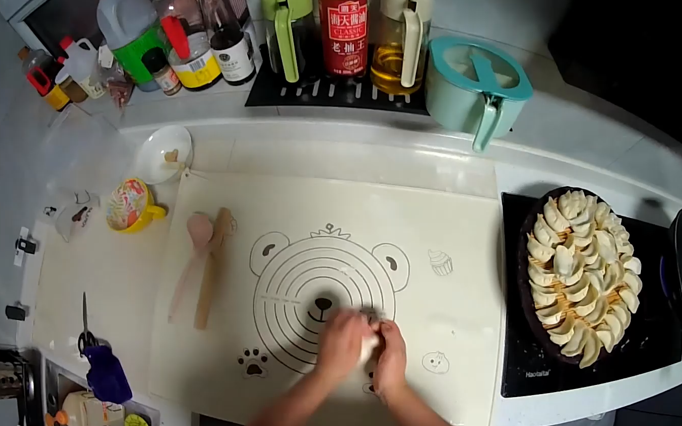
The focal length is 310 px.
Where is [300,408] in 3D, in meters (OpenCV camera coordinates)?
(-0.055, 0.262, 0.360)

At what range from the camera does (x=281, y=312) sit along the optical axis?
1.823 feet

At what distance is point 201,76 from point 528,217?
0.69m

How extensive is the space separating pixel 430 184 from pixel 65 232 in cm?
89.8

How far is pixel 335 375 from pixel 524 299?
0.35 metres

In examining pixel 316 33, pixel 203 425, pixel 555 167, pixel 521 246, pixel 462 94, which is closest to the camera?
pixel 462 94

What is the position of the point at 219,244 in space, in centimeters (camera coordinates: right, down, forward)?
(-23.9, 5.8, 58.0)

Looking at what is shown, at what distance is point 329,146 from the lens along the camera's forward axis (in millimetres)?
681

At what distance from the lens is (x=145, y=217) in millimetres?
606

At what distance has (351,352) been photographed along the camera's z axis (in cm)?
41.6

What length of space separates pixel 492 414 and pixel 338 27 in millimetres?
698

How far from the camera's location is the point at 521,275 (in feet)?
1.57

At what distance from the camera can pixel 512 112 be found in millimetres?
386

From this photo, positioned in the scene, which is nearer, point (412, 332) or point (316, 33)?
point (316, 33)

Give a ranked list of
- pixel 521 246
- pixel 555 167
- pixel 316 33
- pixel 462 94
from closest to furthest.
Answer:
pixel 462 94
pixel 316 33
pixel 521 246
pixel 555 167

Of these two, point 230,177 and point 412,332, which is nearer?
point 412,332

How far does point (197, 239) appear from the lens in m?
0.60

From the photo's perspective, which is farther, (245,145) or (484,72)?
(245,145)

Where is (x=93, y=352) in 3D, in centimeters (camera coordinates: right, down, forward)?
(-57.5, 30.0, 49.8)

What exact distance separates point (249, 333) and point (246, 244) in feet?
0.57

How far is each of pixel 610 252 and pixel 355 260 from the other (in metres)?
0.55

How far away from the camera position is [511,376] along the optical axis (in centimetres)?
48.4

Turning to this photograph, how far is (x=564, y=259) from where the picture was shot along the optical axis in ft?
1.50
